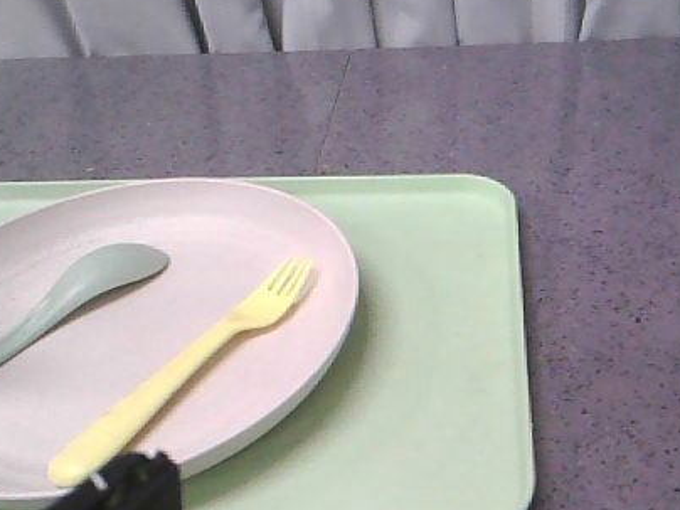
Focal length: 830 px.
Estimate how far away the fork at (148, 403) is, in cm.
40.3
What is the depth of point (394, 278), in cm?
44.2
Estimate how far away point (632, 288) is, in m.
0.430
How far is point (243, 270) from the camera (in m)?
0.452
